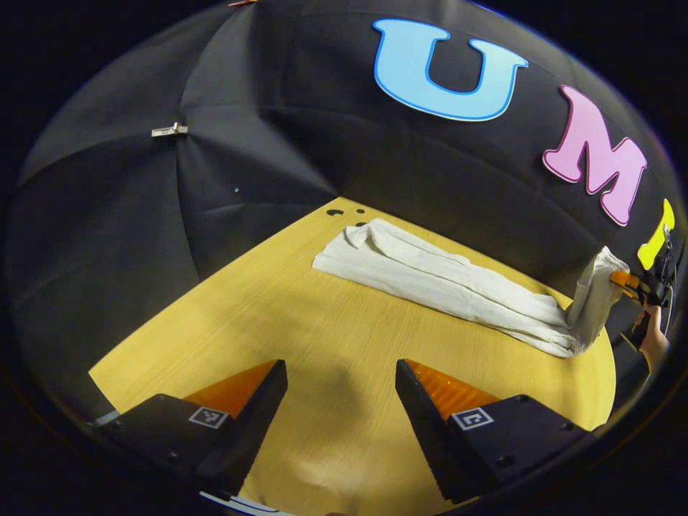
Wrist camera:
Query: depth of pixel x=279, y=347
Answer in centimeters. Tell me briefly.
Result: The camera is separated from pixel x=279, y=347 by 26.7 centimeters.
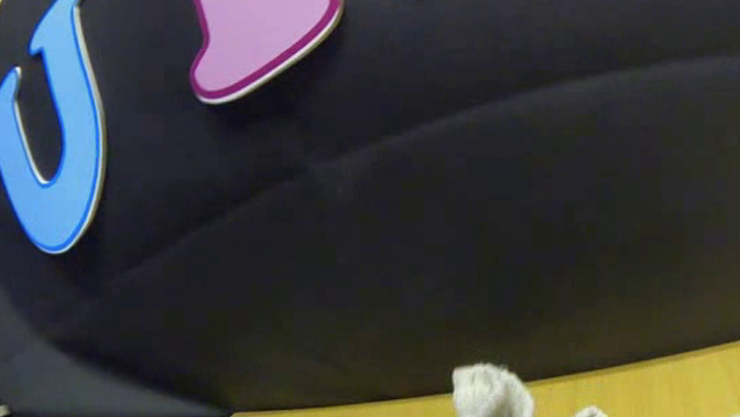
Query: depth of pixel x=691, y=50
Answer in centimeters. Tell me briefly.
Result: The camera is separated from pixel x=691, y=50 by 16.9 centimeters.
